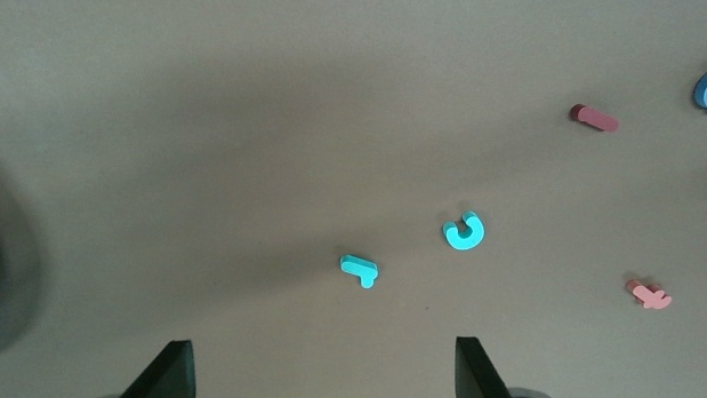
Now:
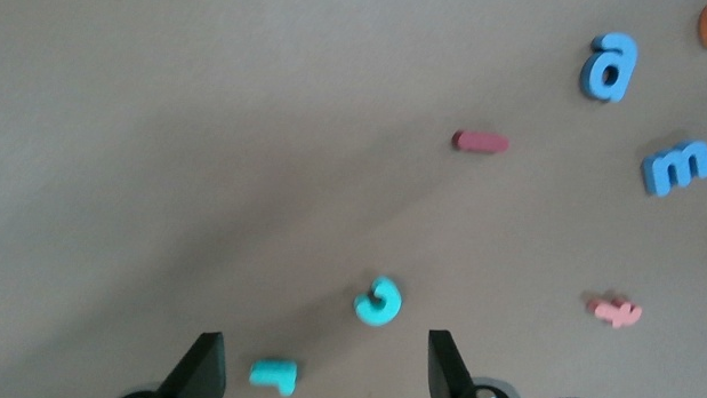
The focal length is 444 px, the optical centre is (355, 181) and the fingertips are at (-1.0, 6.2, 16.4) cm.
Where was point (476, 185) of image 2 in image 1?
[576, 155]
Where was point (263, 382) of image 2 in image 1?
[350, 271]
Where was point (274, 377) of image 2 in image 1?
[360, 271]
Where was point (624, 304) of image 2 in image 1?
[658, 291]
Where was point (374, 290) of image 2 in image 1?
[464, 220]
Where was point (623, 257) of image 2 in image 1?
[670, 251]
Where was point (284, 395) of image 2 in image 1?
[364, 287]
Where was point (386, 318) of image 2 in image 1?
[467, 246]
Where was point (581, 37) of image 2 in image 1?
out of view
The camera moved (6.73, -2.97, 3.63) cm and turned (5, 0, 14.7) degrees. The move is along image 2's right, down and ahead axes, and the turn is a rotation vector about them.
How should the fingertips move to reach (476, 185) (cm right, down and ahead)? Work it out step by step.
Match in image 1: (576, 155)
Lens distortion: small
Corrected for the turn = (576, 155) rotated by (-5, 0, -14.7) degrees = (566, 139)
Disparity in x = 566 − 476 = 90 px
Pixels from centre = 566 − 355 = 211 px
Depth = (focal length × move right − pixels from centre × move ahead) / disparity = (444 × 6.73 − 211 × 3.63) / 90 = (2988.12 − 765.93) / 90 = 2222.19 / 90 = 24.7 cm
Right of the camera = (x − centre x) × depth / focal length = (476 − 355) × 24.7 / 444 = 6.7 cm
Down from the camera = (y − centre y) × depth / focal length = (185 − 181) × 24.7 / 444 = 0.2 cm
Offset = (right, down, depth) − fingertips = (6.7, 0.2, 24.7) − (-1.0, 6.2, 16.4) = (7.7, -6.0, 8.3) cm
Would the fingertips close on that exact spot? no
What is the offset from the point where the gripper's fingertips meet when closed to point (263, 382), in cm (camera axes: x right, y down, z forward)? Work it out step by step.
Match in image 1: (350, 271)
Lens distortion: small
Corrected for the turn = (350, 271) rotated by (-5, 0, -14.7) degrees = (378, 310)
Disparity in x = 378 − 263 = 115 px
Pixels from centre = 378 − 355 = 23 px
Depth = (focal length × move right − pixels from centre × move ahead) / disparity = (444 × 6.73 − 23 × 3.63) / 115 = (2988.12 − 83.49) / 115 = 2904.63 / 115 = 25.3 cm
Right of the camera ≈ -5.3 cm
Down from the camera ≈ 11.6 cm
Offset = (right, down, depth) − fingertips = (-5.3, 11.6, 25.3) − (-1.0, 6.2, 16.4) = (-4.3, 5.4, 8.9) cm
Would the fingertips close on that exact spot? no
